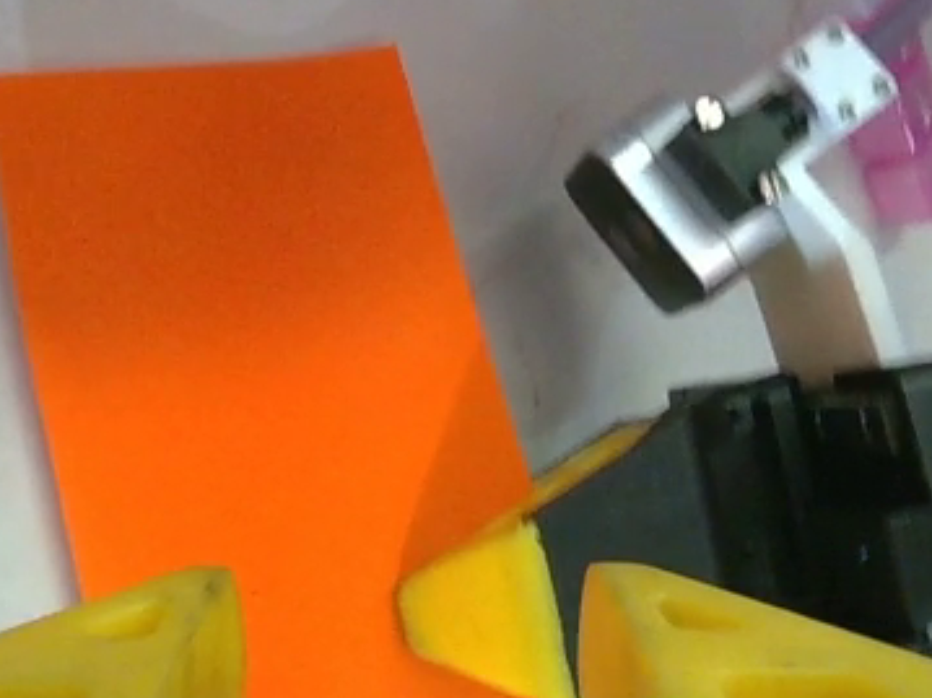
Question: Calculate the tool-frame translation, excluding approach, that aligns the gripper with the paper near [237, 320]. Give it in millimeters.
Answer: left: 34; down: 32

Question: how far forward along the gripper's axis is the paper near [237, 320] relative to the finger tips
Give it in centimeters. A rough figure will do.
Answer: 11

